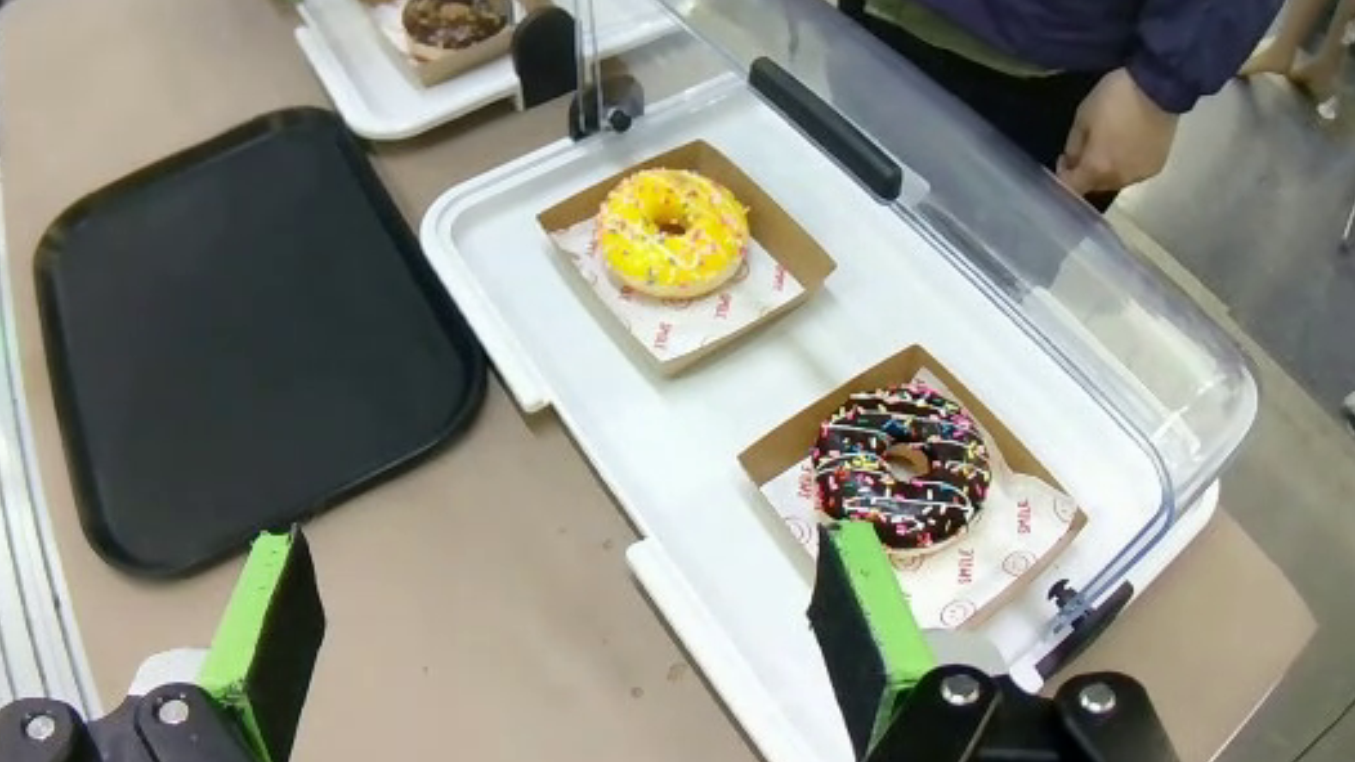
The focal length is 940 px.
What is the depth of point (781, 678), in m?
0.410
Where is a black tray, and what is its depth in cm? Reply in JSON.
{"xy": [258, 348], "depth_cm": 58.4}
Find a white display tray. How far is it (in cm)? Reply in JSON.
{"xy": [660, 438], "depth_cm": 51.2}
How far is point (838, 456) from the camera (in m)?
0.463
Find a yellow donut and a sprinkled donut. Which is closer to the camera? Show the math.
Yellow donut: at (671, 227), depth ≈ 58.8 cm
Sprinkled donut: at (900, 459), depth ≈ 45.8 cm
Compare the depths: 45.8 < 58.8
Closer: sprinkled donut
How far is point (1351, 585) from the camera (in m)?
1.135
